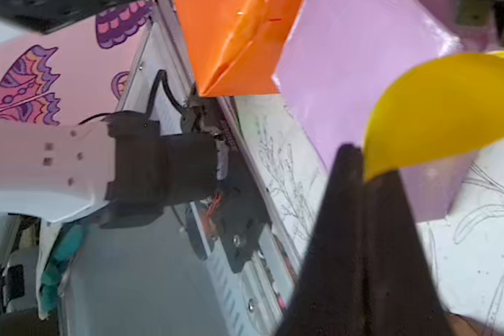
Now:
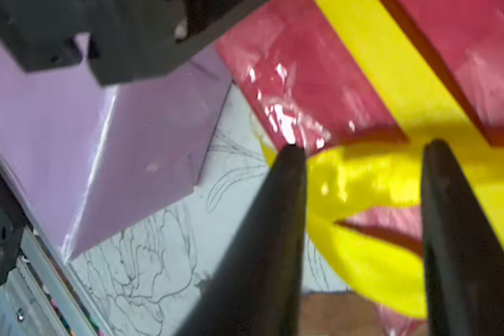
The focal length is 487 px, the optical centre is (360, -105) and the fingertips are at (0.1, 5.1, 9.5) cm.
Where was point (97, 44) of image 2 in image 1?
out of view
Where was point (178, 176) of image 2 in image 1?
[441, 193]
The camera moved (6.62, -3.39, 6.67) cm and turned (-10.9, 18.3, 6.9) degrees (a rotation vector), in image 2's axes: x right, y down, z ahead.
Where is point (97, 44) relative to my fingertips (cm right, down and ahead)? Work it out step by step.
In image 1: out of view, so can't triangulate
Estimated depth ≈ 11.8 cm
Right of the camera ≈ -6.4 cm
Down from the camera ≈ 3.4 cm
From the fingertips = (right, down, depth) − fingertips = (-6.4, 3.4, 11.8) − (0.1, 5.1, 9.5) = (-6.5, -1.7, 2.3) cm
Would closing now pinch that exact spot? no
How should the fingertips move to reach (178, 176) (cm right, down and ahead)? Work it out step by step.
In image 1: (441, 193)
Lens distortion: small
Corrected for the turn = (441, 193) rotated by (10.9, -18.3, -6.9) degrees = (311, 73)
Disparity in x = 311 − 178 = 133 px
Pixels from centre = 311 − 360 = -49 px
Depth = (focal length × move right − pixels from centre × move ahead) ÷ disparity = (487 × 6.62 − (-49) × 6.67) ÷ 133 = (3223.94 − (-326.83)) ÷ 133 = 3550.77 ÷ 133 = 26.7 cm
Right of the camera ≈ -10.0 cm
Down from the camera ≈ 14.4 cm
From the fingertips = (right, down, depth) − fingertips = (-10.0, 14.4, 26.7) − (0.1, 5.1, 9.5) = (-10.1, 9.3, 17.2) cm
Would closing now pinch that exact spot? no
